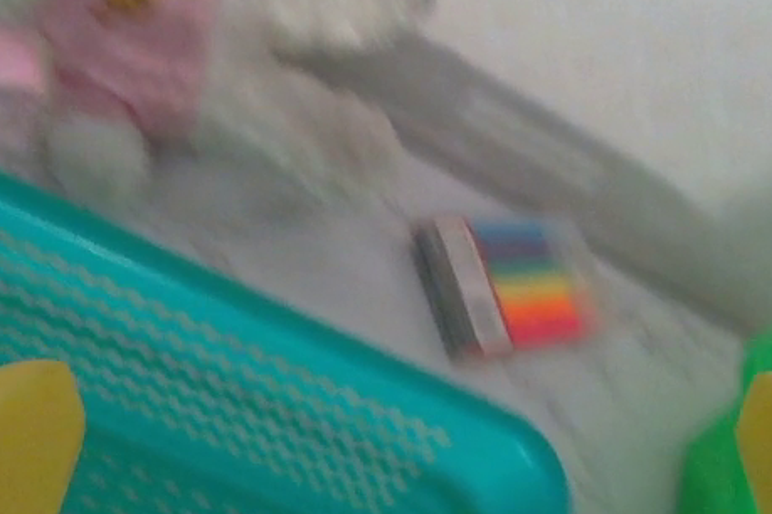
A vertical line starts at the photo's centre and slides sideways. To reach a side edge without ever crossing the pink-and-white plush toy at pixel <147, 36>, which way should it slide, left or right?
right
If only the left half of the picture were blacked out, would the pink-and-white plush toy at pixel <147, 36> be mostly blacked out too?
yes
